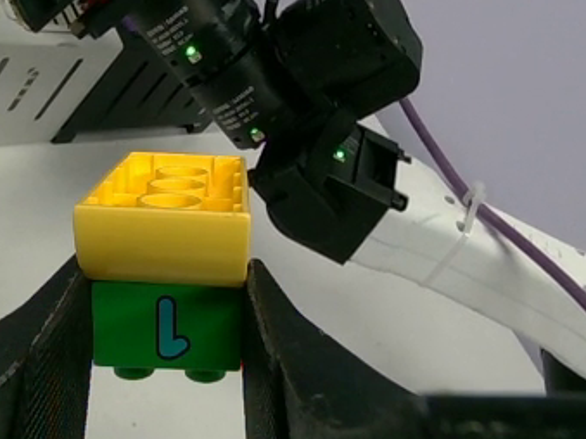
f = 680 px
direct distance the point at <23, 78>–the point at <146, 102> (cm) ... 14
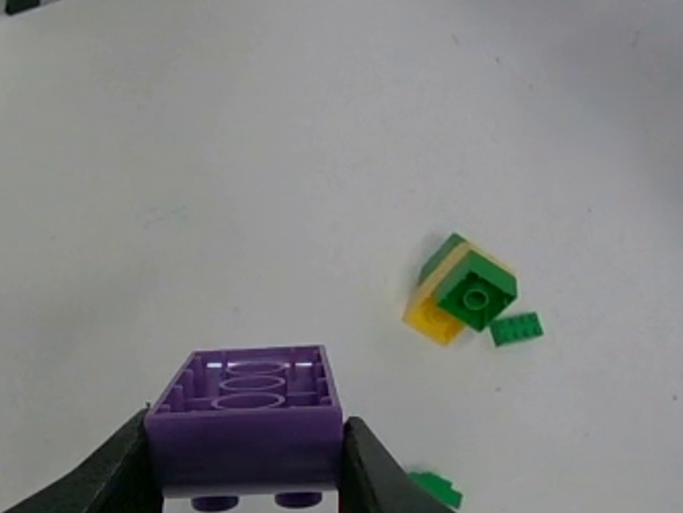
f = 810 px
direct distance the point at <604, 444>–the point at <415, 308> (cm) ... 16
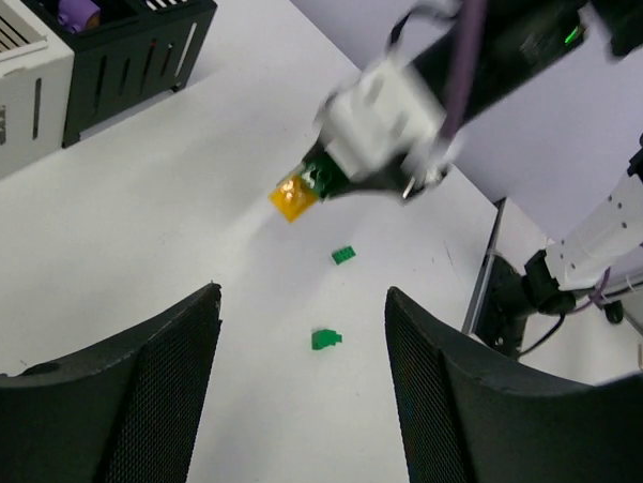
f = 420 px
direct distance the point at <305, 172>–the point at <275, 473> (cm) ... 28
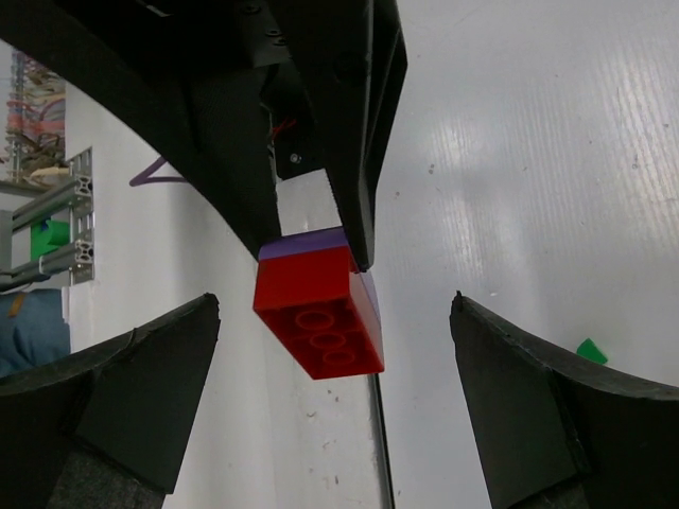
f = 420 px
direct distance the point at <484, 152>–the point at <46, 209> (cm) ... 81
